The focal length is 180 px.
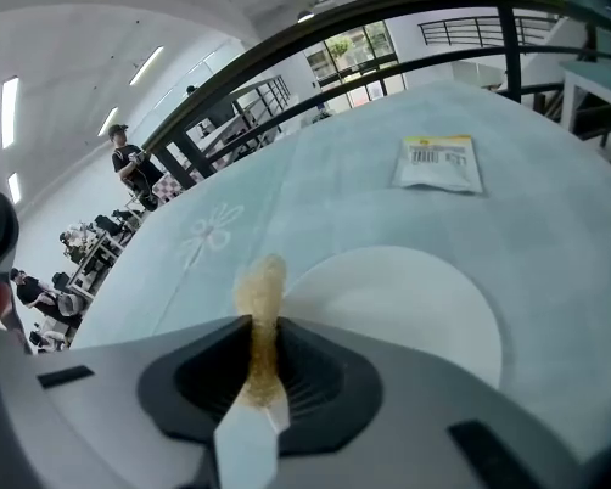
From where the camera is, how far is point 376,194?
19.7 cm

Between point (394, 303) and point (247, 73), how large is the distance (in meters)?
0.68

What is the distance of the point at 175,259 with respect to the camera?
28.6 cm

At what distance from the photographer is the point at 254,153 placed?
46.6cm

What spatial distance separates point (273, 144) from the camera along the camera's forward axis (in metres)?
0.45

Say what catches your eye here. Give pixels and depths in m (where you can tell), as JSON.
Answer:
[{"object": "sponge", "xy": [261, 299]}, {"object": "plate", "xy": [410, 315], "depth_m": 0.116}]

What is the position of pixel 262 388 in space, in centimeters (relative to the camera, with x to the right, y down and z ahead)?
(-2.4, 9.4, 10.1)

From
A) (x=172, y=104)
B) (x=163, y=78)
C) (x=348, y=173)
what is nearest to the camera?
(x=348, y=173)

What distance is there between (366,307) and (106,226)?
599.3 cm

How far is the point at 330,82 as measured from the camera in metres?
4.76

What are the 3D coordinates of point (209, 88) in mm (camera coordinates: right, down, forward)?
(-291, -517, 424)

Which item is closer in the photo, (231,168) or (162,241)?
(162,241)

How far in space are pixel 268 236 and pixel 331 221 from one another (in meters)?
0.08

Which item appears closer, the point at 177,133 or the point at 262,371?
the point at 262,371

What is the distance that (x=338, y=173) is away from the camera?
0.25 m

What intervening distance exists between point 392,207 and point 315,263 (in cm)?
9.4

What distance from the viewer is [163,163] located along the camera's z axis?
0.63 m

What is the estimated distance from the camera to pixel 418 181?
0.18m
